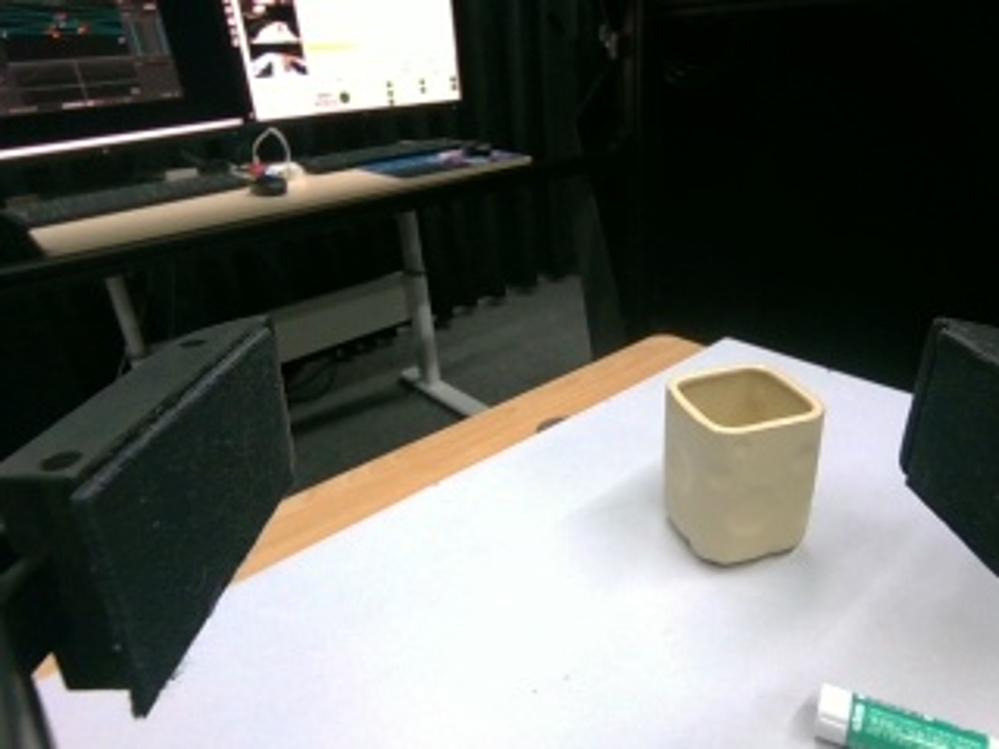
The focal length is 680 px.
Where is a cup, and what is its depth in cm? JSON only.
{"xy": [744, 463], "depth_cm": 40.9}
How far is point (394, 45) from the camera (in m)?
1.778
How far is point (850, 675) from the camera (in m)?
0.368
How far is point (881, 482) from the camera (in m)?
0.521
